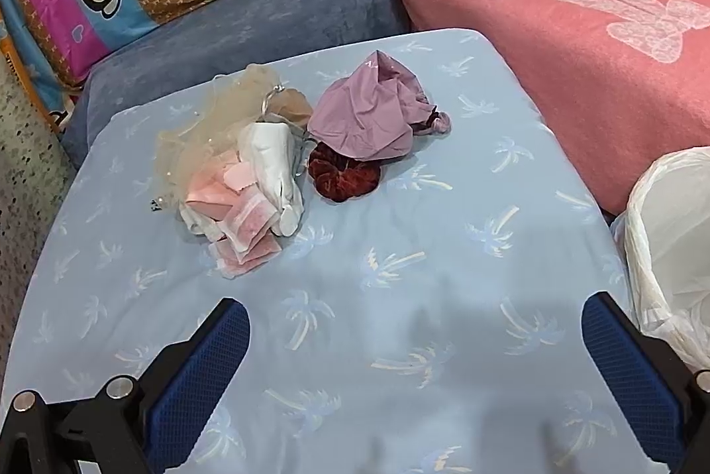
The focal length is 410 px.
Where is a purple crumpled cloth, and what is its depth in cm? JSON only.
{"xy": [370, 113], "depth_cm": 36.0}
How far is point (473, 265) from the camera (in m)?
0.314
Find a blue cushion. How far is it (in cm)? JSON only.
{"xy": [248, 26], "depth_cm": 76.3}
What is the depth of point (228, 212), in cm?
32.5
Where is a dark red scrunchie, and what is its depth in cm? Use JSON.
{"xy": [344, 176], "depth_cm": 37.1}
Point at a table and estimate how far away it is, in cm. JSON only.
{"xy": [496, 256], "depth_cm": 31.7}
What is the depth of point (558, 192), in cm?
35.4
